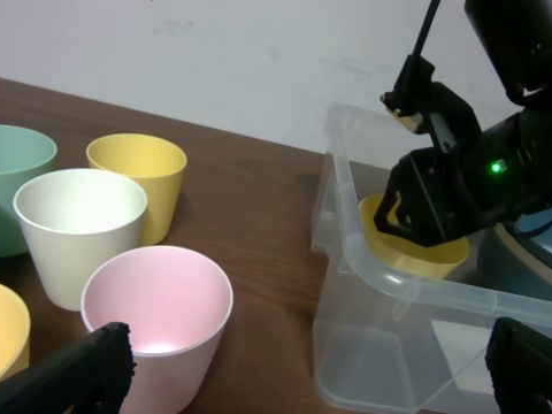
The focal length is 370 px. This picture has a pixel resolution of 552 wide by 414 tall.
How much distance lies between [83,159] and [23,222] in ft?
0.78

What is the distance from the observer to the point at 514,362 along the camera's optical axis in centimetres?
6.9

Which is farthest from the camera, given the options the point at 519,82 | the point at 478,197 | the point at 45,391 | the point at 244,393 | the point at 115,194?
the point at 115,194

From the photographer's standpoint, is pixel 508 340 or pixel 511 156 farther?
pixel 511 156

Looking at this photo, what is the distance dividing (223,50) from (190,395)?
0.46 m

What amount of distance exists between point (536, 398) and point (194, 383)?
0.20 metres

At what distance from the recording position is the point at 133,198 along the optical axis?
0.28 metres

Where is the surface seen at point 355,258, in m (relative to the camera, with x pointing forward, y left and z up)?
(0.187, -0.041, -0.026)

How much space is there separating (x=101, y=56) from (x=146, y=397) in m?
0.52

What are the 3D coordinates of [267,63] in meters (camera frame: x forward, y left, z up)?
(0.545, 0.012, 0.208)

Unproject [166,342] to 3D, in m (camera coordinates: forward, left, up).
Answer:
(0.263, 0.075, -0.093)

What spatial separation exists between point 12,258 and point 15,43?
40.5 cm

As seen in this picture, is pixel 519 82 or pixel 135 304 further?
pixel 135 304

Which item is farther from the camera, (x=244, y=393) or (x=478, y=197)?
(x=244, y=393)

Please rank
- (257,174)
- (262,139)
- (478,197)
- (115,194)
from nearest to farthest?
(478,197) → (115,194) → (257,174) → (262,139)

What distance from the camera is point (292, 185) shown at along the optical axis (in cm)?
50.9

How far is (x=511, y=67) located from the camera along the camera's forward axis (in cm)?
19.0

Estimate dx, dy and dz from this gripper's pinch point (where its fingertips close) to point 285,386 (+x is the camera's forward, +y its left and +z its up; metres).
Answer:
(0.170, -0.001, -0.094)

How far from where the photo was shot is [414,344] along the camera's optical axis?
21.0cm

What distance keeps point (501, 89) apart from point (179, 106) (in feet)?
1.61

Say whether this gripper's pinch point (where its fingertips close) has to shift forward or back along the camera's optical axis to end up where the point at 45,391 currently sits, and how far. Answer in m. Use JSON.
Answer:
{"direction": "back", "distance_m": 0.026}

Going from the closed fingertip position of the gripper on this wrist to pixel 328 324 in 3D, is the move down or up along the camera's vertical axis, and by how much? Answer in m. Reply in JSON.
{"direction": "down", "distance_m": 0.045}

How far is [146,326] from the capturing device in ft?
0.84

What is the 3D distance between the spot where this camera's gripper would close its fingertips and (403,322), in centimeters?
12.2

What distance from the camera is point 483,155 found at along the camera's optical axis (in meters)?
0.22

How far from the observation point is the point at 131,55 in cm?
55.6

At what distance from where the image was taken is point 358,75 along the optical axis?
54.3 cm
